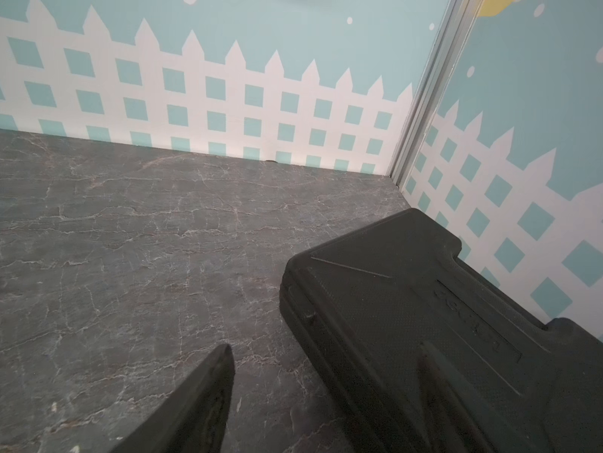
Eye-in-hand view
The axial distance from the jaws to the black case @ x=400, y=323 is 7 cm.
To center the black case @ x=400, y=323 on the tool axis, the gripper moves 5 cm to the right and 5 cm down.
